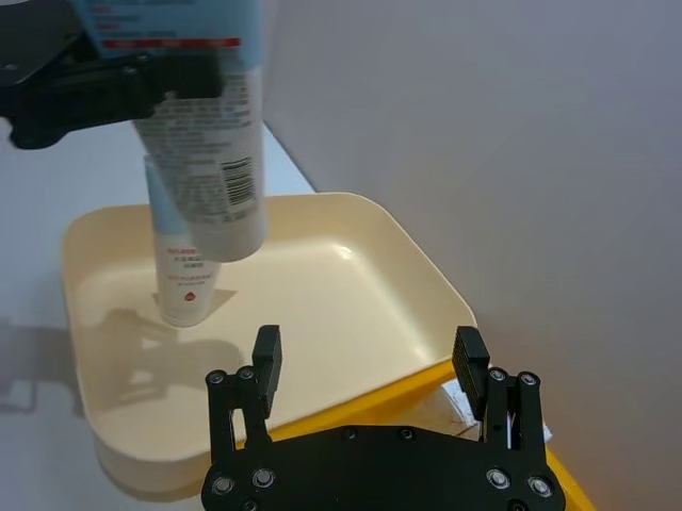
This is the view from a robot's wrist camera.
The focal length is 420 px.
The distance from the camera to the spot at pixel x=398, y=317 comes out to 50 cm.
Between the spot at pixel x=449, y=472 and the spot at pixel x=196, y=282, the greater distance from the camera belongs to the spot at pixel x=196, y=282.
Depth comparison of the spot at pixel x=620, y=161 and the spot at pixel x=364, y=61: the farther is the spot at pixel x=364, y=61.
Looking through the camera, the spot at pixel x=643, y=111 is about 29 cm away.
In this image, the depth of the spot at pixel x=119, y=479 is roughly 29 cm.
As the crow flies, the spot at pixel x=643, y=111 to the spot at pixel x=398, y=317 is 31 cm.
